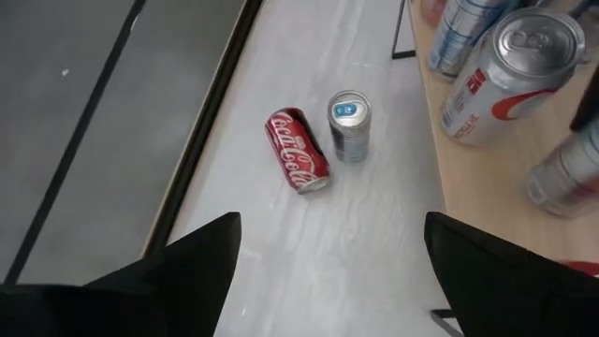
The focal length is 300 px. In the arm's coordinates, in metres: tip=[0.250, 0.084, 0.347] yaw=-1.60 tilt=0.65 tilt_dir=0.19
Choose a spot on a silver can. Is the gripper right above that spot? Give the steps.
Silver can: at (348, 126)
Going straight down, the gripper lands at: (349, 251)
Offset right in the picture ≈ 0.007 m
Offset up in the picture ≈ 0.137 m
Picture right, in the arm's axes = (cos(yaw), sin(yaw)) = (cos(-1.60), sin(-1.60)) = (-0.029, -1.000)
Picture up, in the arm's axes = (-sin(yaw), cos(yaw)) = (1.000, -0.029)
Move = offset right × picture right + offset up × picture up = 0.007 × (-0.029, -1.000) + 0.137 × (1.000, -0.029) = (0.137, -0.011) m
New position = tip + move = (0.250, 0.084) + (0.137, -0.011) = (0.387, 0.073) m
Distance to move = √(0.137² + (-0.011)²) = 0.137 m
Lined up (within 0.02 m)? 0.137 ≥ 0.02, so no
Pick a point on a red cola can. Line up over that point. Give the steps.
Red cola can: at (299, 151)
Going straight down, the gripper lands at: (349, 251)
Offset right in the picture ≈ -0.062 m
Offset up in the picture ≈ 0.135 m
Picture right, in the arm's axes = (cos(yaw), sin(yaw)) = (cos(-1.60), sin(-1.60)) = (-0.029, -1.000)
Picture up, in the arm's axes = (-sin(yaw), cos(yaw)) = (1.000, -0.029)
Move = offset right × picture right + offset up × picture up = -0.062 × (-0.029, -1.000) + 0.135 × (1.000, -0.029) = (0.137, 0.058) m
New position = tip + move = (0.250, 0.084) + (0.137, 0.058) = (0.387, 0.142) m
Distance to move = √(0.137² + 0.058²) = 0.149 m
Lined up to begin with (within 0.02 m)? 0.149 ≥ 0.02, so no
